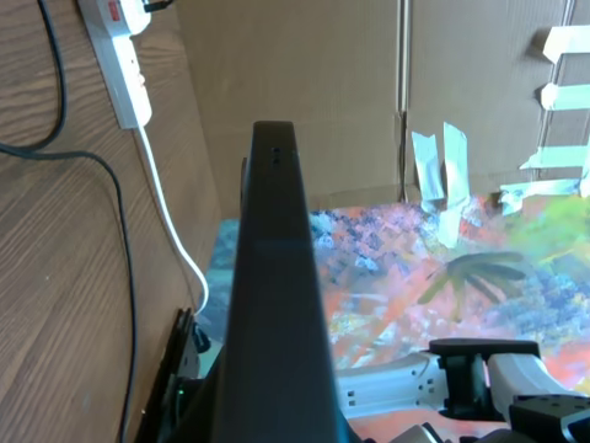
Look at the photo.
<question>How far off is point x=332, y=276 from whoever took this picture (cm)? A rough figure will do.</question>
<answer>112 cm</answer>
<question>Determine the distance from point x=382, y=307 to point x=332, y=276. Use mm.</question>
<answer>191 mm</answer>
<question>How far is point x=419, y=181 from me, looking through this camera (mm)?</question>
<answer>985 mm</answer>
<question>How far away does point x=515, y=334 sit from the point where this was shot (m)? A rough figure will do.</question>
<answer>1.25 m</answer>
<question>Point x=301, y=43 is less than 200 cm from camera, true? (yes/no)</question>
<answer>yes</answer>
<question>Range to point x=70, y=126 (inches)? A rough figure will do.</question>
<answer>14 in</answer>
